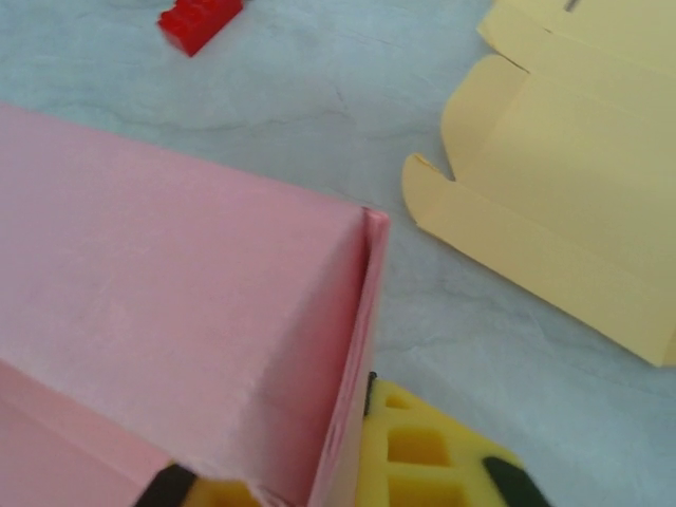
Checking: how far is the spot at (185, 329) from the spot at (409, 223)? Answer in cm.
about 20.8 centimeters
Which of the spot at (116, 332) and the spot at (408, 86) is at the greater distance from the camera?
the spot at (408, 86)
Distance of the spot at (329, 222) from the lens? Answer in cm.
about 8.5 centimeters
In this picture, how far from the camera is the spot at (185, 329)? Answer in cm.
about 7.0 centimeters
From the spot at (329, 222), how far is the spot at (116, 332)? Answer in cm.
about 4.4 centimeters
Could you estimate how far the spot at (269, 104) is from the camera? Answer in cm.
about 30.8 centimeters
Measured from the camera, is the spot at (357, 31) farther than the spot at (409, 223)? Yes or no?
yes
